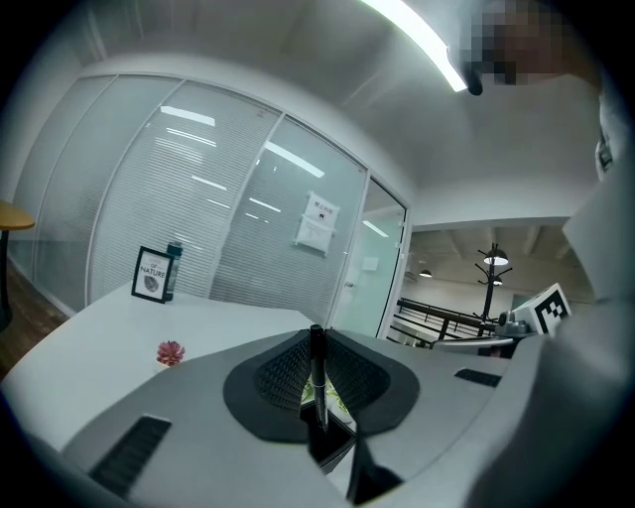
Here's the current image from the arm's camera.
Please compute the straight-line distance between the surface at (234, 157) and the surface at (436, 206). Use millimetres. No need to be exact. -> The distance separating the surface at (234, 157) and the surface at (436, 206) is roughly 2494 millimetres.
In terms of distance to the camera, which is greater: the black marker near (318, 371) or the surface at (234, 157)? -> Between the black marker near (318, 371) and the surface at (234, 157), the object deeper in the scene is the surface at (234, 157).
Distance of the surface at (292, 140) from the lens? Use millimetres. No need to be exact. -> The range from the camera to the surface at (292, 140) is 1157 millimetres.
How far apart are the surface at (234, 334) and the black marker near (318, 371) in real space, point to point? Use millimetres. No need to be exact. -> The distance of the surface at (234, 334) from the black marker near (318, 371) is about 516 millimetres.
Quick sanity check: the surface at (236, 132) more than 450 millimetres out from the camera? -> Yes.
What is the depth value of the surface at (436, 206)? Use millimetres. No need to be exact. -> In camera coordinates, the surface at (436, 206) has a depth of 1780 millimetres.
